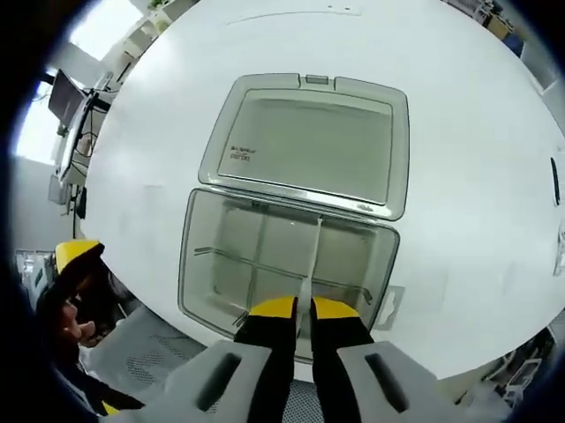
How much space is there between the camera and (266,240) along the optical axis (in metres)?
0.169

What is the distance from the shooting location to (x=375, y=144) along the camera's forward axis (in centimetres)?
13.8

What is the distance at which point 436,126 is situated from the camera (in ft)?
0.490

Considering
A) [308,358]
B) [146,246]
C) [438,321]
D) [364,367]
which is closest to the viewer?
[364,367]

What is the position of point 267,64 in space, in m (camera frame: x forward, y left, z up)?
(0.187, 0.040, 0.200)

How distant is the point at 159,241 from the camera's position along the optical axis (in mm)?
193

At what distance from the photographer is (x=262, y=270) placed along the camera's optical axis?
0.168 m

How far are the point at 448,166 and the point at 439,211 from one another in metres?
0.051

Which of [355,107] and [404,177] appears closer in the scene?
[404,177]

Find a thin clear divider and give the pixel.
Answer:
(315, 251)

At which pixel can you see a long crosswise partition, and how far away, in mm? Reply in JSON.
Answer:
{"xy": [266, 266], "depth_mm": 168}

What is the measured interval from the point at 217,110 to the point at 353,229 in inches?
8.27

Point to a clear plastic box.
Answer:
(210, 265)

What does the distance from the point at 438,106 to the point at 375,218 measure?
184 mm

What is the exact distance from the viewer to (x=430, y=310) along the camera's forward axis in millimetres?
139

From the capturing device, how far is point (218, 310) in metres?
0.174

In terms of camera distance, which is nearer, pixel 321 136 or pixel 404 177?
pixel 404 177

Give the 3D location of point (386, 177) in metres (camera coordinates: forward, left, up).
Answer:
(0.130, -0.069, 0.028)

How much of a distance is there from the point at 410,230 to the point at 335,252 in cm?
7.4

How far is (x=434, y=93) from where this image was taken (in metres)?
0.150
